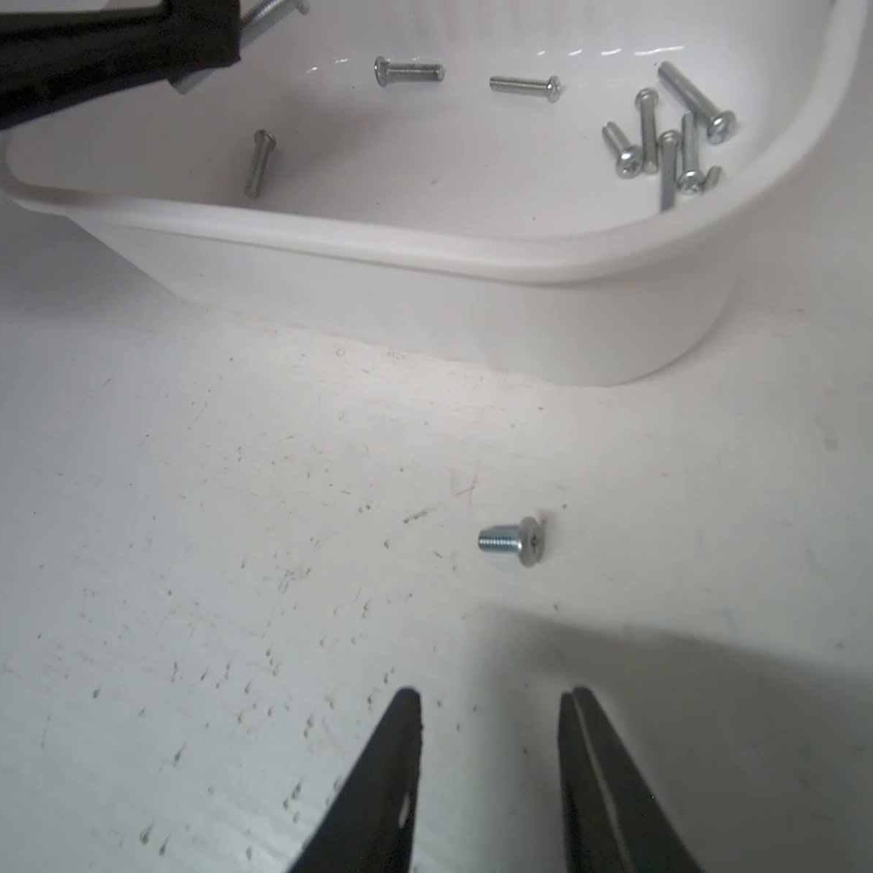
### Estimate the vertical offset, in the gripper frame, from the end-effector axis to the loose screw. Tell me briefly.
Move 4 millimetres up.

### How big is the sideways gap from the hand to the loose screw, and which way? Tell me briefly.
Maybe 7 millimetres to the right.

### How far should the end effector advance along its axis to be level with the loose screw? Tell me briefly.
43 millimetres in the pointing direction.

